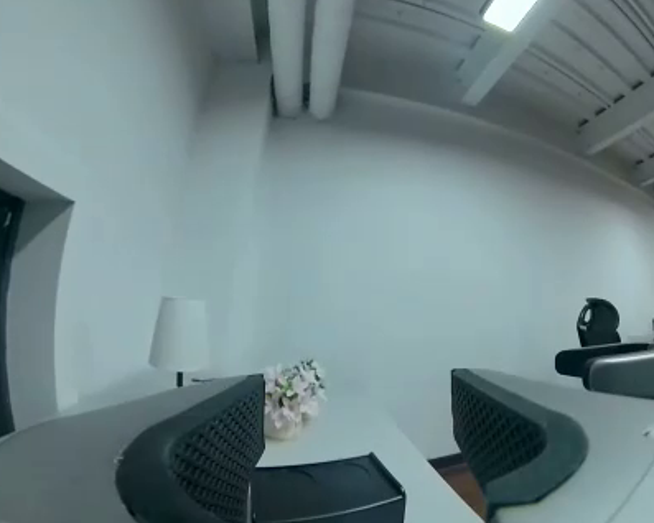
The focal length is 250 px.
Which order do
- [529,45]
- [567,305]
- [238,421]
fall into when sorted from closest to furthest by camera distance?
[238,421], [529,45], [567,305]

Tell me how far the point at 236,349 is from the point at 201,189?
822 mm

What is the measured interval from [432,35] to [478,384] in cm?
205.3

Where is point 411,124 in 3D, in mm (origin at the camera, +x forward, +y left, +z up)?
(1557, -591, 984)

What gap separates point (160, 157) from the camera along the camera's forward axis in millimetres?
966

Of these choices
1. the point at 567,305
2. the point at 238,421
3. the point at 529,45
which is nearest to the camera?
the point at 238,421

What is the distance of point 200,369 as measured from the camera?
0.560m

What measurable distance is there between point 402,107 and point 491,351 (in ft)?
5.967

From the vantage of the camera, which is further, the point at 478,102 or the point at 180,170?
the point at 478,102

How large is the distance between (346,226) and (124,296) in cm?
114.1

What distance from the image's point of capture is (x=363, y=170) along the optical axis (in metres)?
1.485

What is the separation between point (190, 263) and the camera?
112.9cm

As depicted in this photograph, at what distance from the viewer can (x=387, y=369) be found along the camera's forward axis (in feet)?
4.470

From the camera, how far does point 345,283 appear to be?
139.6 cm

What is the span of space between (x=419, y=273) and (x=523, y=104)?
1947 millimetres

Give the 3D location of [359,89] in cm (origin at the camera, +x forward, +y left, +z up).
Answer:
(143.5, -20.6, 115.5)

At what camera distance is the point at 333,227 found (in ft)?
4.685

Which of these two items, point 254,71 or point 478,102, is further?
point 478,102

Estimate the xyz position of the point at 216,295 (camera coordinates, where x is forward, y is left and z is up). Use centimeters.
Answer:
(112.2, 51.6, -16.1)

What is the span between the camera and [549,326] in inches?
58.26

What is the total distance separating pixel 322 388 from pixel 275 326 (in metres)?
0.671

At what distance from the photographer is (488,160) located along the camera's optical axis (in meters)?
1.584

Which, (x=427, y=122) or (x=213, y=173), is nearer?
(x=213, y=173)
